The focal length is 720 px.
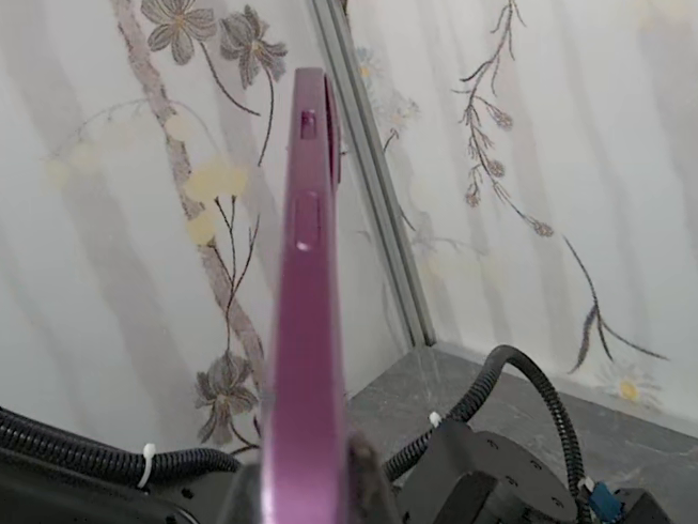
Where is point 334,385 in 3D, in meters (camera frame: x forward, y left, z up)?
(0.089, 0.002, -0.012)

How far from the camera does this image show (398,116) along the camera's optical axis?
95.6cm

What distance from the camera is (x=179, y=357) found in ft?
2.962

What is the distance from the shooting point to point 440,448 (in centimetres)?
39.8

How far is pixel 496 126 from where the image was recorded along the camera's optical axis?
33.46 inches

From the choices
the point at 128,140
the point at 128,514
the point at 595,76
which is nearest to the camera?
the point at 128,514

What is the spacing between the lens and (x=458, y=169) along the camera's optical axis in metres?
0.923

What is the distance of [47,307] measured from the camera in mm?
796

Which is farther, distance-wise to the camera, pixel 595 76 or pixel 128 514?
pixel 595 76

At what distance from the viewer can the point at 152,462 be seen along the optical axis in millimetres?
380

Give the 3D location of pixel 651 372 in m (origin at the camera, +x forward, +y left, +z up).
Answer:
(0.849, -0.323, -0.101)

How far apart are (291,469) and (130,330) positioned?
0.817 meters

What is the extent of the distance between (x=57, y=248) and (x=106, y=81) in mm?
181

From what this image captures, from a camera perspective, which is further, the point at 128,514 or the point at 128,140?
the point at 128,140

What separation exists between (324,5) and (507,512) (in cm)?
71.0

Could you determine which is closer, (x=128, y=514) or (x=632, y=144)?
(x=128, y=514)

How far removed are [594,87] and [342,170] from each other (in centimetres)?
37.7

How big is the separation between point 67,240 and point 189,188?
15.3 centimetres

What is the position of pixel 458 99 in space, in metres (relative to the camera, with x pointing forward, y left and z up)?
(0.870, -0.132, 0.187)

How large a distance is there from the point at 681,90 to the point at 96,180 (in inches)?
23.93

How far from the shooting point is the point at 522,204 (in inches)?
34.53

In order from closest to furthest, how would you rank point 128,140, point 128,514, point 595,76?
point 128,514 < point 595,76 < point 128,140

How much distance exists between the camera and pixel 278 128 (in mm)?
939
